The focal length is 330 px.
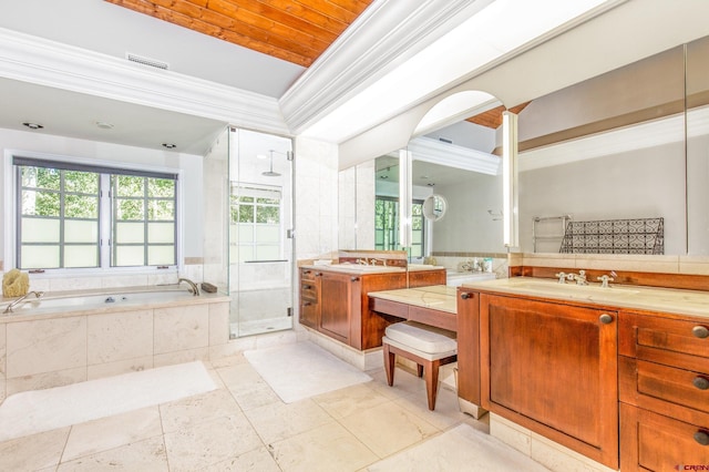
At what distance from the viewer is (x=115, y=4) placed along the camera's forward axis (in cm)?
203

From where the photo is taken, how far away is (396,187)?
3131 mm

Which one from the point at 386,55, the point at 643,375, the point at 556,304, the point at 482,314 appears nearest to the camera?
the point at 643,375

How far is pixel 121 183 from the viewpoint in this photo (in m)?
4.02

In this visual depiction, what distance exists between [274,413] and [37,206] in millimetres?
3623

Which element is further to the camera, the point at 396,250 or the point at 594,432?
the point at 396,250

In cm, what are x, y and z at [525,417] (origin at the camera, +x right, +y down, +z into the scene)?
(84, 89, 161)

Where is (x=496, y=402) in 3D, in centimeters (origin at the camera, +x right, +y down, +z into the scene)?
(76, 89, 174)

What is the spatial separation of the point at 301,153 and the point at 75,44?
6.65ft

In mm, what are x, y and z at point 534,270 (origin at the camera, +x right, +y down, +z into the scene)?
(1142, 221, 2072)

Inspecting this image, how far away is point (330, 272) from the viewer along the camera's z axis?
3158 millimetres

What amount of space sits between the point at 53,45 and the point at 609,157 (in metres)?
3.75

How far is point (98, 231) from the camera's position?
387 centimetres

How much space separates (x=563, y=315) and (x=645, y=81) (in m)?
1.19

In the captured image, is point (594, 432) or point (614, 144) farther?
point (614, 144)

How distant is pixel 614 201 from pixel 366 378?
2.09 metres

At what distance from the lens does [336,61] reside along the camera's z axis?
2475mm

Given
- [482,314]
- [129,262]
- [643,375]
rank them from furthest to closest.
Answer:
[129,262]
[482,314]
[643,375]

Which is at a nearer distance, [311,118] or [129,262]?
[311,118]

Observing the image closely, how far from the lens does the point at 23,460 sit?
168 cm

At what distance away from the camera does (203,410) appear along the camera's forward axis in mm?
2186

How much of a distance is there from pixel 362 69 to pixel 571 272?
1.93 meters

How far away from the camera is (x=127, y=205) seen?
405cm
